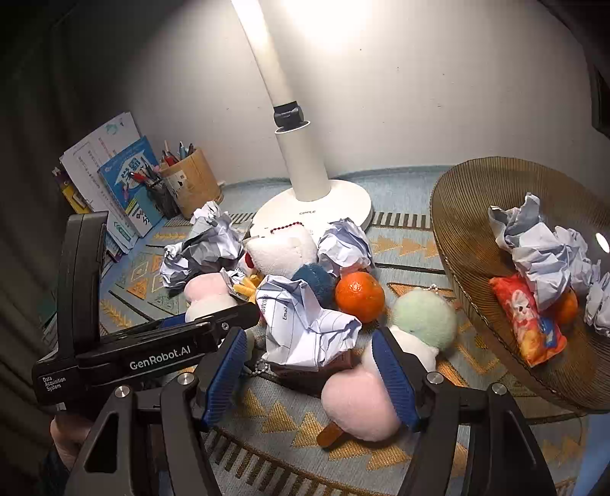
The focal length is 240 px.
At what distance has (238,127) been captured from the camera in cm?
33.6

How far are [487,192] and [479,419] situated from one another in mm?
233

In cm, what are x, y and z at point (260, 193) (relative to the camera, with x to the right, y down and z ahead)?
(-8.3, -13.7, 39.7)

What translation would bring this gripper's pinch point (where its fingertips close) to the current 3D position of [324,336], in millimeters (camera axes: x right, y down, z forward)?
(9, 6, 16)

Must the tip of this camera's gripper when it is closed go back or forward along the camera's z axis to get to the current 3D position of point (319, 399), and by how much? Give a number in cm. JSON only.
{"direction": "forward", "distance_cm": 2.2}

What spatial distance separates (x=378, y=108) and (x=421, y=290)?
242 millimetres

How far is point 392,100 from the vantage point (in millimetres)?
226

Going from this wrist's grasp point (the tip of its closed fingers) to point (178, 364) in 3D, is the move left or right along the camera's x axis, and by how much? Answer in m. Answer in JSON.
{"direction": "left", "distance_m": 0.069}

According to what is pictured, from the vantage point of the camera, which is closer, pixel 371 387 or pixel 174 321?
pixel 371 387

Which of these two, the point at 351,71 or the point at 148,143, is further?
the point at 148,143

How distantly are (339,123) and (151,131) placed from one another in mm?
447

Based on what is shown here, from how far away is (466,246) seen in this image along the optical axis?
17.9 centimetres

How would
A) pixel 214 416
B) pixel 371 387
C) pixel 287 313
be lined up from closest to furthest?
1. pixel 214 416
2. pixel 371 387
3. pixel 287 313

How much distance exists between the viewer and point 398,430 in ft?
0.39

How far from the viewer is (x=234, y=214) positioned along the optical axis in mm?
379

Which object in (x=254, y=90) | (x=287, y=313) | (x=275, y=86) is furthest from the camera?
(x=254, y=90)

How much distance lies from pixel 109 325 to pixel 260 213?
316 mm

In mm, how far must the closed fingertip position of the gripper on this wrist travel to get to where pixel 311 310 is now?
30

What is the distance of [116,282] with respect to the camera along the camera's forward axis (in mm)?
362

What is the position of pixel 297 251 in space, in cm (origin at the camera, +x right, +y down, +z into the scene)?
(-0.8, -1.5, 18.7)

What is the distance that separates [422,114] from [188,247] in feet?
1.08

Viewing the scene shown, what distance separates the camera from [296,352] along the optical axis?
0.14m

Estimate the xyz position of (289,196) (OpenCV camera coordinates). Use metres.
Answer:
(-0.026, -0.107, 0.327)

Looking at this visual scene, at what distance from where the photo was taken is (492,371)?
4.74 inches

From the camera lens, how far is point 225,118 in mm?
328

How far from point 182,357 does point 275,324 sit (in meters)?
0.06

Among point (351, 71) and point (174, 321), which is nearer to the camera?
point (174, 321)
